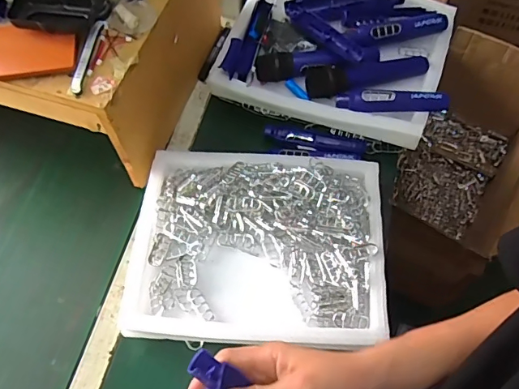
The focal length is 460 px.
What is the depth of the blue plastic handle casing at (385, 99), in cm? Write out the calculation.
Opposite edges: (336, 101), (449, 101)
Real size ≈ 17.2 cm
Size in pixels = 449 − 336 = 113 px
Depth = focal length × real size / size in pixels = 460 × 17.2 / 113 = 70.0 cm
